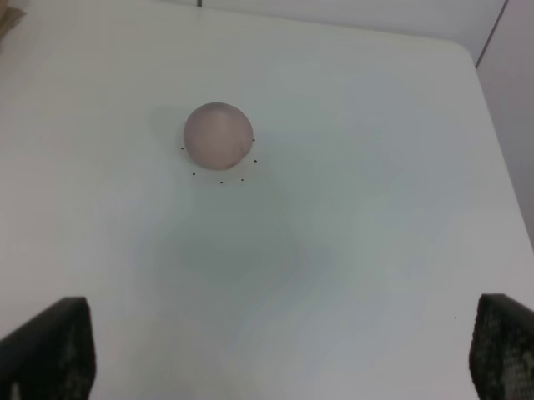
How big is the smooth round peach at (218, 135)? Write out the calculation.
Physical size ≈ 6.5 cm
Edge pixels: (187, 151), (248, 121)
Size in the image = √((248 − 187)² + (151 − 121)²) = 68 px
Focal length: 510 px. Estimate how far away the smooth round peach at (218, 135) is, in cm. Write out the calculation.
Distance from the camera = focal length × physical size ÷ size in the image = 510 × 6.5 ÷ 68 = 48.8 cm
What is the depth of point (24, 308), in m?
0.389
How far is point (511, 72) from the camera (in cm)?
74.4
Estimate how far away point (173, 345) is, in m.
0.382
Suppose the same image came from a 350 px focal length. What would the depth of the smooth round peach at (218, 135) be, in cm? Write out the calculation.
Distance from the camera = focal length × physical size ÷ size in the image = 350 × 6.5 ÷ 68 = 33.5 cm
